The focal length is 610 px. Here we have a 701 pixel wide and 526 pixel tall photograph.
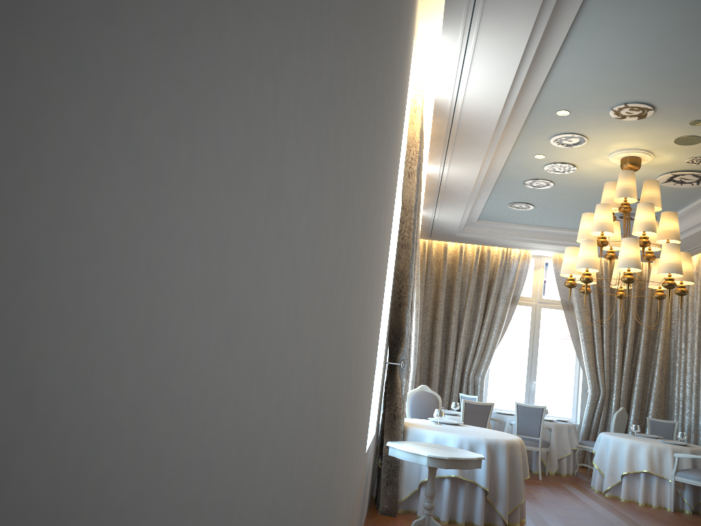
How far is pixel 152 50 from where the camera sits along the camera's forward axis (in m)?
0.47

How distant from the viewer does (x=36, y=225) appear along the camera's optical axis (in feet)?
1.15

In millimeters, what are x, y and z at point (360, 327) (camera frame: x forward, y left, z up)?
(2705, -44, -288)

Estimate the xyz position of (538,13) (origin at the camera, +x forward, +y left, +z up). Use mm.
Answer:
(4488, -1389, 1845)

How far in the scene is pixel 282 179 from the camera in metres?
0.93

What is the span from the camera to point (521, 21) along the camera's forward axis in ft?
15.0

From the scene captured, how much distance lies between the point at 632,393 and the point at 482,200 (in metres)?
5.15

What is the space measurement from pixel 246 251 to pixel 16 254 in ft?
1.47

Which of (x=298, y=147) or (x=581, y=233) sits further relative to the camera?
(x=581, y=233)

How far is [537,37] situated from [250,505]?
15.6 ft

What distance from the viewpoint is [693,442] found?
34.2 feet

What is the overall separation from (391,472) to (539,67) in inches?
161

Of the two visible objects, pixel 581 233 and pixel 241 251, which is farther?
pixel 581 233

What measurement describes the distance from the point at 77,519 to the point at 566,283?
7533 mm

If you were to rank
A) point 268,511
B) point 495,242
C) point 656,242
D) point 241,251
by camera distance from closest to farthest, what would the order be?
1. point 241,251
2. point 268,511
3. point 656,242
4. point 495,242

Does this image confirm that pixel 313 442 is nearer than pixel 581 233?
Yes

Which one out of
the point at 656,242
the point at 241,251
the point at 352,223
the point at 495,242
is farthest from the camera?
the point at 495,242

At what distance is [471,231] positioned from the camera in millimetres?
11639

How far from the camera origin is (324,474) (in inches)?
75.5

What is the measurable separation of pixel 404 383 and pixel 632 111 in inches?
145

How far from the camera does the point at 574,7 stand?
465 centimetres

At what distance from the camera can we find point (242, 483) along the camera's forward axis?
2.93ft

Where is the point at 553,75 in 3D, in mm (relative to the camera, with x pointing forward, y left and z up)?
(5803, -1940, 1790)
